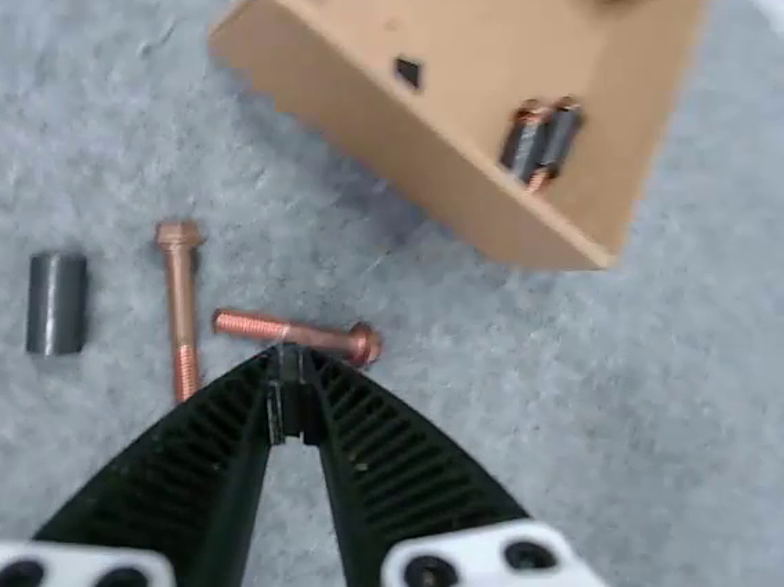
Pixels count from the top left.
Input: Estimate the distance from the camera to the loose black sleeve near (58,300). Roughly is fine. Answer in a sentence.
Output: Relative to the camera, the loose black sleeve near (58,300) sits at a depth of 8 in.
Input: Can you tell how far the slanted bolt near (179,310) is from the camera? Roughly is fine. Tell me briefly.
Output: The depth of the slanted bolt near (179,310) is 9 in.
